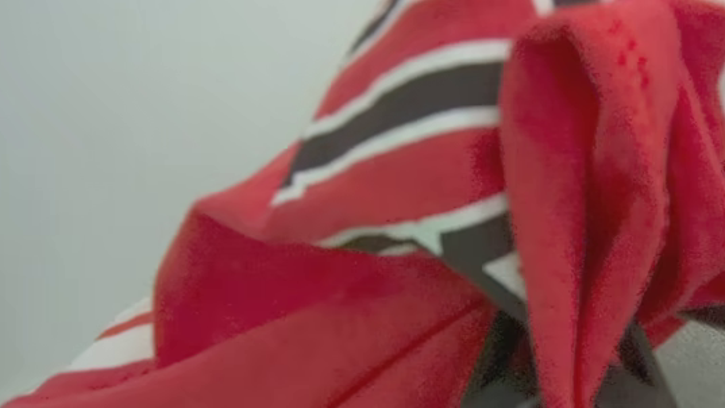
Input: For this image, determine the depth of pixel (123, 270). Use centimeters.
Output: 68.3 centimeters
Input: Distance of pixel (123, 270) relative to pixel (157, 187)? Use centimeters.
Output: 8.7 centimeters
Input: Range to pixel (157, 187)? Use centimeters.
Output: 66.4 centimeters
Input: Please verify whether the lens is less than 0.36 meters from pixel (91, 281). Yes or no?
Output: No
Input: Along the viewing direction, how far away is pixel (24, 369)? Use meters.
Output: 0.667 meters
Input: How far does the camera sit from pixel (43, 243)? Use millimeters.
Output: 626 millimeters
